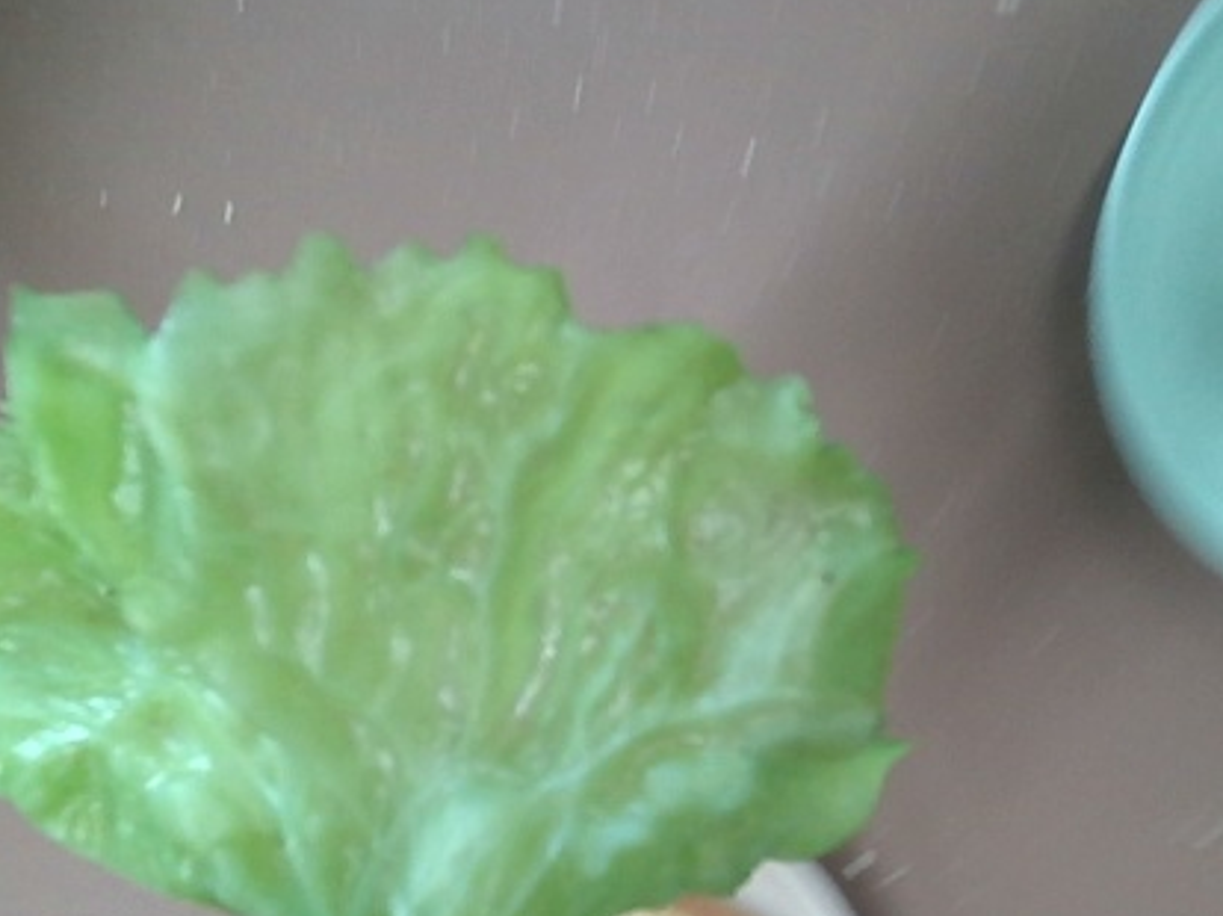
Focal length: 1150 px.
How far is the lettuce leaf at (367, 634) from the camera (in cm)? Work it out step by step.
True span ≈ 9.7 cm
Opposite edges: (8, 379), (728, 891)
Apparent span = sqrt((728 - 8)^2 + (891 - 379)^2) = 883 px
Distance = focal length * true span / apparent span = 1150 * 9.7 / 883 = 12.6 cm
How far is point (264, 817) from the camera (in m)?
0.119
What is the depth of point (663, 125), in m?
0.342
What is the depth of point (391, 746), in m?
0.120
